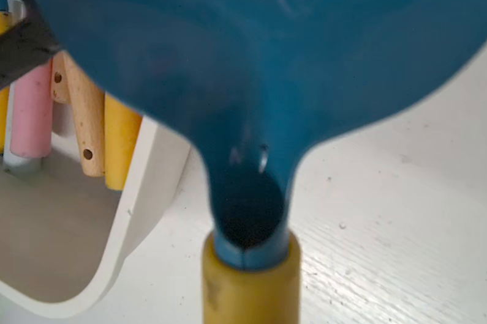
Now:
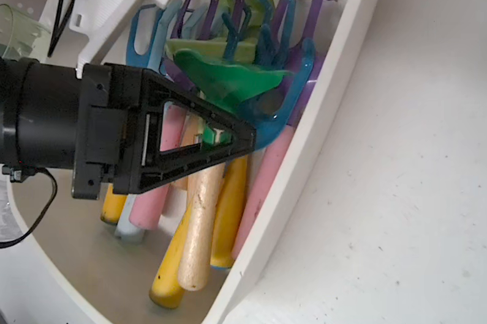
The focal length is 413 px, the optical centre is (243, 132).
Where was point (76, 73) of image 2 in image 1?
moved
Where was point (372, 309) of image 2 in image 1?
[303, 211]
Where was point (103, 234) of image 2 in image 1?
out of view
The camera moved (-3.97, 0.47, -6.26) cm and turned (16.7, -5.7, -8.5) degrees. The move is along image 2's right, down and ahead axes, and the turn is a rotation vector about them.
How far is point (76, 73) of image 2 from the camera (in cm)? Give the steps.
In image 1: it moved, so can't triangulate
Depth ≈ 21.8 cm
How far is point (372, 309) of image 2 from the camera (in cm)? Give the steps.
In image 1: (303, 211)
Lens distortion: small, but non-square pixels can throw off triangulation
Depth ≈ 27.0 cm
